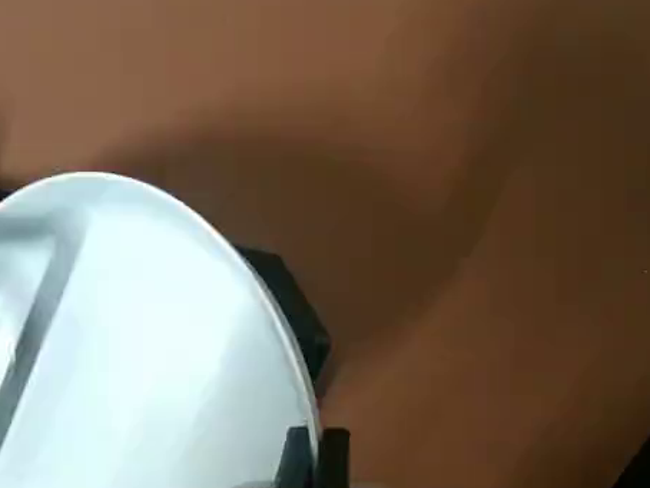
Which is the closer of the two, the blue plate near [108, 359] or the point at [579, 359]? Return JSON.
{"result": "blue plate near [108, 359]"}

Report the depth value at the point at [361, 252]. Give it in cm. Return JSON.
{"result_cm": 30.5}

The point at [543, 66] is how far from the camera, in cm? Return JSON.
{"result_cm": 29.4}

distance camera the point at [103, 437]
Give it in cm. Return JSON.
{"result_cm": 19.5}

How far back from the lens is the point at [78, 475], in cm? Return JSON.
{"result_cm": 19.8}

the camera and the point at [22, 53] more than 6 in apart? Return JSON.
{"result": true}

